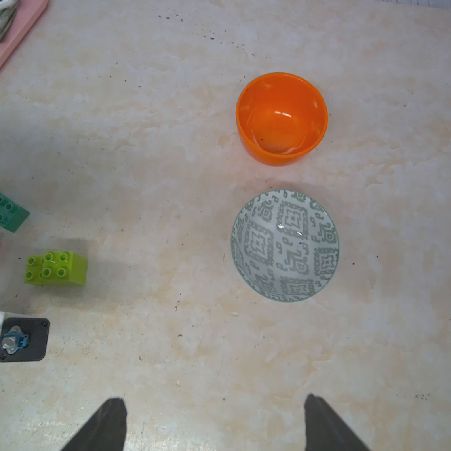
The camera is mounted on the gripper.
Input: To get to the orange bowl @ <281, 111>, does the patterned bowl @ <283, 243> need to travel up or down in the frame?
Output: up
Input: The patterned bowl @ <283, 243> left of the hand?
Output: no
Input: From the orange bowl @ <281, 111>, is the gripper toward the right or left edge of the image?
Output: left
